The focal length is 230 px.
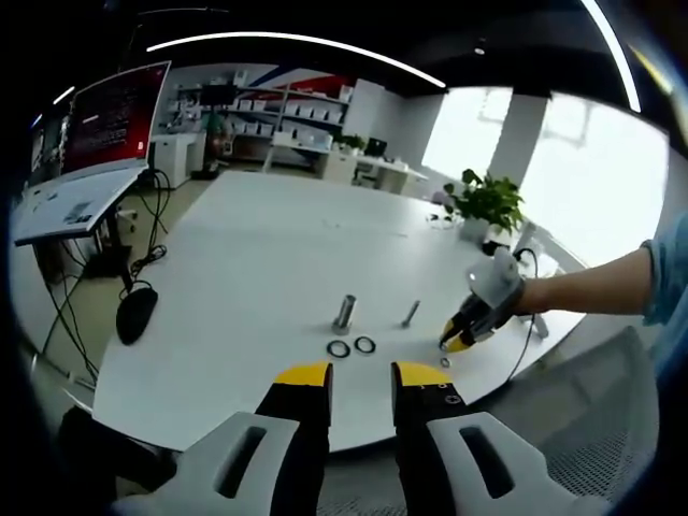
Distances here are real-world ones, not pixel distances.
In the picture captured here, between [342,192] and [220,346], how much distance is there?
3.016 feet

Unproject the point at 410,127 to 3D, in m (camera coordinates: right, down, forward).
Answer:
(1.210, -3.138, 4.591)

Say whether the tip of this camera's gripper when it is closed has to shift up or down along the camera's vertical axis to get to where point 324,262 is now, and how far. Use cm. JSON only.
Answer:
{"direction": "up", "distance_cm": 4.6}

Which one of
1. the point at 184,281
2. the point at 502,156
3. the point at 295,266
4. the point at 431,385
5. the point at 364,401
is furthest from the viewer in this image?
the point at 502,156

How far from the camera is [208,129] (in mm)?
2788

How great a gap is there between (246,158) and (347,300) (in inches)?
219.90

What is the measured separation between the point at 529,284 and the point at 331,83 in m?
6.072

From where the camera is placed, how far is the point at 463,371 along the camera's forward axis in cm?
33.9

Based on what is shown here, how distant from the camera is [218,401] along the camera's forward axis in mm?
197

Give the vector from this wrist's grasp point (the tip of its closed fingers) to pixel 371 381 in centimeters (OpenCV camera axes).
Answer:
(2.1, 12.0, 16.8)

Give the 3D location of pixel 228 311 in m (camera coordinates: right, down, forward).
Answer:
(-0.211, 0.081, 0.320)

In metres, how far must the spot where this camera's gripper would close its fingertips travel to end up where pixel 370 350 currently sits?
0.235

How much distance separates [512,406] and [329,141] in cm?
356.2

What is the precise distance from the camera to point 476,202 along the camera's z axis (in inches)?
36.26

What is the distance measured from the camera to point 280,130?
178.42 inches

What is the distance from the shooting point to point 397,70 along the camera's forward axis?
12.446 feet

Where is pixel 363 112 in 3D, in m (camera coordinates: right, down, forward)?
(0.131, -3.683, 4.776)

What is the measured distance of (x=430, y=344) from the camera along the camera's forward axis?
1.253ft

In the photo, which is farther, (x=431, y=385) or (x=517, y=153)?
(x=517, y=153)

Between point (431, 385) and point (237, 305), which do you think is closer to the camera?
point (431, 385)

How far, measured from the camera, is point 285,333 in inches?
12.73

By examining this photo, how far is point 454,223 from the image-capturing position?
3.891 ft

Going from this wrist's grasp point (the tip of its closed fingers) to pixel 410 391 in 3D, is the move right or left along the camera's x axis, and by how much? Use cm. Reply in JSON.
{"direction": "right", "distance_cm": 2.3}

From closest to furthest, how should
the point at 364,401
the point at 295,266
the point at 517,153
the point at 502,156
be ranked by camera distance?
the point at 364,401 → the point at 295,266 → the point at 517,153 → the point at 502,156

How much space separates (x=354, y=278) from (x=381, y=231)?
31.8 centimetres

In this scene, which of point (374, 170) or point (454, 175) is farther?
point (374, 170)

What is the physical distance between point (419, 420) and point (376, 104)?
6157mm
